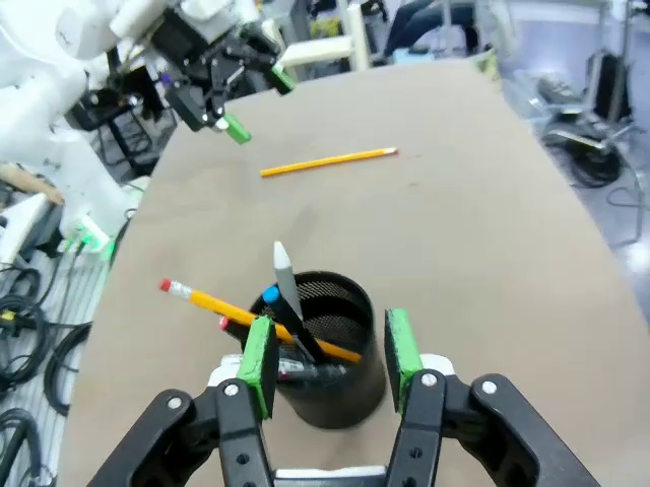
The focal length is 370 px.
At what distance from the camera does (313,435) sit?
25.9cm

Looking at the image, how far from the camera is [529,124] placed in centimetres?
163.5

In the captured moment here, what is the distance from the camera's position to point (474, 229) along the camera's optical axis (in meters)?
0.35

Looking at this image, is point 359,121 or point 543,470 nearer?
point 543,470

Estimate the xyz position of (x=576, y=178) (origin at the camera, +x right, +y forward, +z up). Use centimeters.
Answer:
(123.4, 150.3, 35.9)

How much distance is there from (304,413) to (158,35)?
1.239 feet

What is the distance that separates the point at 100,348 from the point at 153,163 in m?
2.18

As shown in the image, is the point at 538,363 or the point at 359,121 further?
the point at 359,121

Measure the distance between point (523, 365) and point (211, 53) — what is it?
0.42 metres

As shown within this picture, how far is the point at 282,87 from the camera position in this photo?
16.11 inches

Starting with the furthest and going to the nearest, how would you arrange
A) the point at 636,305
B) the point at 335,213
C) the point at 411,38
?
the point at 411,38 > the point at 335,213 > the point at 636,305

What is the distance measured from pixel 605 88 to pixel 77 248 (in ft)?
8.45

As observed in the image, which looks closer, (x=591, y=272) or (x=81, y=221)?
(x=591, y=272)

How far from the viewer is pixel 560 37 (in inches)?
100.69

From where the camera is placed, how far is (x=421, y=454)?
0.250ft

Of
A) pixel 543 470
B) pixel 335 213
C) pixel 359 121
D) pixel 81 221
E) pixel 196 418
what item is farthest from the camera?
pixel 81 221

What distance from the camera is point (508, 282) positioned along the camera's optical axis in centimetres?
30.4

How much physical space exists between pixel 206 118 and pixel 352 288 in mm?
237

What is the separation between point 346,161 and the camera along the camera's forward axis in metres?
0.47

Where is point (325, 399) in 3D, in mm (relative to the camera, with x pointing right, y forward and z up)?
(0, 209, -89)

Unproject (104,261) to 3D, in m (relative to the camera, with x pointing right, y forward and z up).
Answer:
(-0.455, 0.664, -0.022)

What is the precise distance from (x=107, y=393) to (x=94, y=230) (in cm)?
45.9

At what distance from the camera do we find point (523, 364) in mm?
254
